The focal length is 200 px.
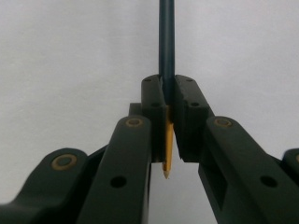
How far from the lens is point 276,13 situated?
0.14 m

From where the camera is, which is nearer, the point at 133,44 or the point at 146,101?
the point at 146,101

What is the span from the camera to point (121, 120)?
80mm

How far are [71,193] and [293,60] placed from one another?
16.1 cm

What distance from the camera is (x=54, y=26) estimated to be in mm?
125

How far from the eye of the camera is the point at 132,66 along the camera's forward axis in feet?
0.43

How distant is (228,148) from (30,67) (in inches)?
4.80

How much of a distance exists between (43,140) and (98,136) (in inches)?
1.33

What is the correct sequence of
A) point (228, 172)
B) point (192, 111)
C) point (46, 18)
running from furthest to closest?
point (46, 18) → point (192, 111) → point (228, 172)

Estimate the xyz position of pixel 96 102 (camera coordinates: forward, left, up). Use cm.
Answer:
(12.9, 3.3, 0.6)

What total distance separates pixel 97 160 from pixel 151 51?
0.08 meters

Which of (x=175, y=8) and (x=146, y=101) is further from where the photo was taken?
(x=175, y=8)

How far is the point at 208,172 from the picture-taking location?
0.08 m

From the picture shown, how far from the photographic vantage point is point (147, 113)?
8.4 centimetres

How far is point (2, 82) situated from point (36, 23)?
41 millimetres

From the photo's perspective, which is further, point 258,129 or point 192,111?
point 258,129

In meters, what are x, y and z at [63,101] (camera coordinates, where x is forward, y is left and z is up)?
(0.127, 0.054, 0.007)

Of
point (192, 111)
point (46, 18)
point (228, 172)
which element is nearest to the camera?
point (228, 172)

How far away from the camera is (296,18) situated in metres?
0.14

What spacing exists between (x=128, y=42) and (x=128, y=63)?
1.4cm

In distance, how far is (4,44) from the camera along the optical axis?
0.12 meters

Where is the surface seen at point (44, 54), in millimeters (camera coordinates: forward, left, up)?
(125, 65, 35)

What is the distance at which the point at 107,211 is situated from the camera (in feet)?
0.15
